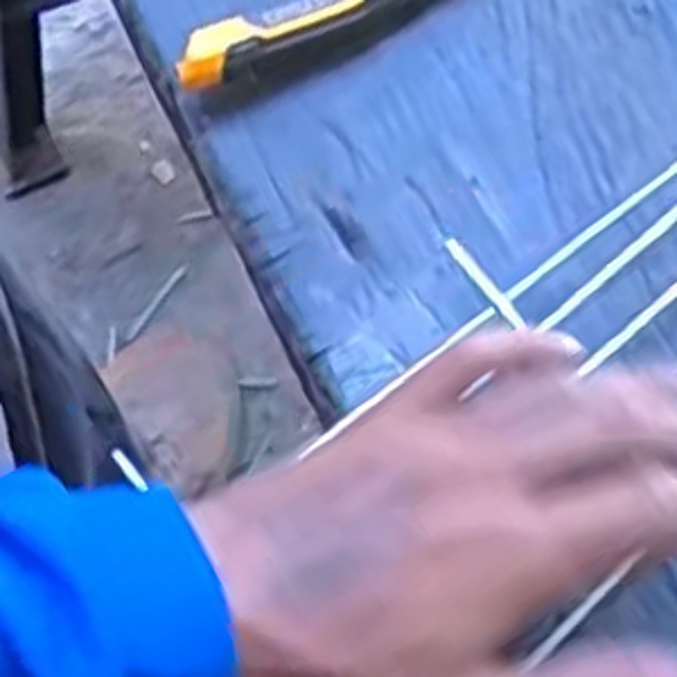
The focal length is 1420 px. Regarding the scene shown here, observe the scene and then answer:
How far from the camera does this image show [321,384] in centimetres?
47.3

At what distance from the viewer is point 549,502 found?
36.7cm

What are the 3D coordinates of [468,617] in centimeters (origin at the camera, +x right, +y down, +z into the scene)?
(3.3, 7.1, 35.8)

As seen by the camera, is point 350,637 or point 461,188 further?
point 461,188

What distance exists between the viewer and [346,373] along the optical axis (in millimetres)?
470

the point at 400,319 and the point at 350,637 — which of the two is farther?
the point at 400,319

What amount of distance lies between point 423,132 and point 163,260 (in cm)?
45.3

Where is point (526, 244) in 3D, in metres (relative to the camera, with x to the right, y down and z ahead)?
(0.063, -0.031, 0.492)

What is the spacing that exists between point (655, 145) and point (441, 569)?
0.219m

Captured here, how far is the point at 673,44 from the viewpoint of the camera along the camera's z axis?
0.537 meters

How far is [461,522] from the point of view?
1.188 ft

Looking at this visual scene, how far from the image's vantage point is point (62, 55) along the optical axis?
40.34 inches

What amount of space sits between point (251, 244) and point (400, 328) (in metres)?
0.062

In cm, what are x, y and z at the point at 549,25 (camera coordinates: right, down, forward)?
(7.6, -11.3, 53.6)

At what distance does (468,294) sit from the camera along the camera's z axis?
0.475 m

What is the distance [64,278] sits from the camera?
0.940 m

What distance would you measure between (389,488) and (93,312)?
1.919 feet

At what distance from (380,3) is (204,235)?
443mm

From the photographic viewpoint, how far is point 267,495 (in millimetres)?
385
